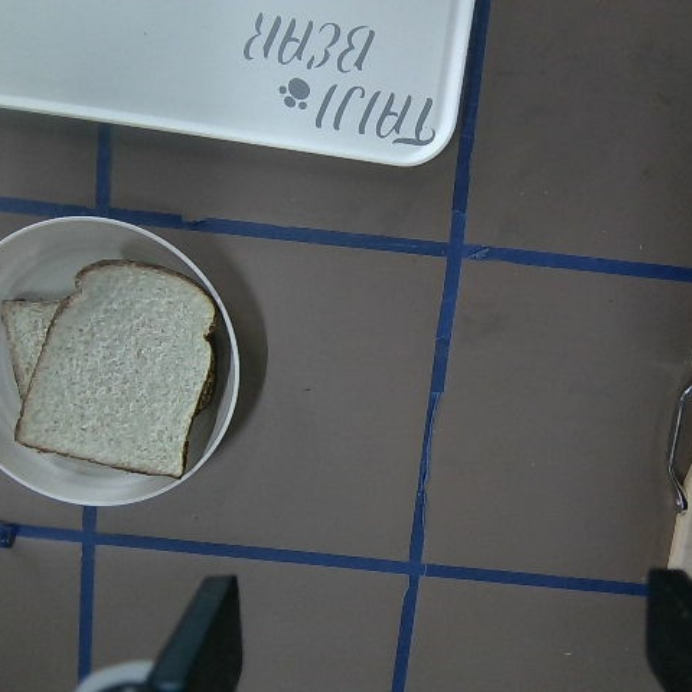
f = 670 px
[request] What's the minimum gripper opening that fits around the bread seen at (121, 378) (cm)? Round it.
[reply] 10 cm
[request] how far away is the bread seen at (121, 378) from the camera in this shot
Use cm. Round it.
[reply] 43 cm
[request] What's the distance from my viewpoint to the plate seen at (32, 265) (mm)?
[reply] 453 mm
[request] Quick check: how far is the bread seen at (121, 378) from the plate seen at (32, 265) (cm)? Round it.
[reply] 11 cm
